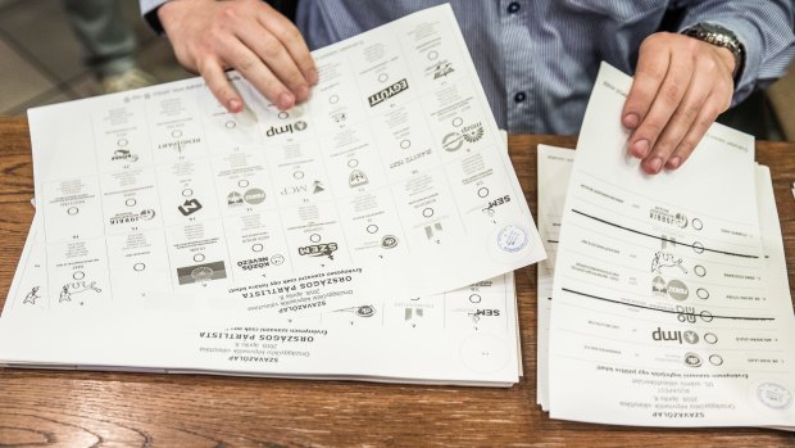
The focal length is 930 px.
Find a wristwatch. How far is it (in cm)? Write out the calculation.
Pixel: (719, 40)
Opposite edges: (694, 25), (744, 59)
Apparent size = sqrt((744 - 694)^2 + (59 - 25)^2) = 60 px
Real size ≈ 6.0 cm
Distance = focal length * real size / apparent size = 930 * 6.0 / 60 = 93.0 cm
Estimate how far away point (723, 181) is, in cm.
82.6
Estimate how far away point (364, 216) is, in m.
0.795
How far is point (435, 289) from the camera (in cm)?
76.3
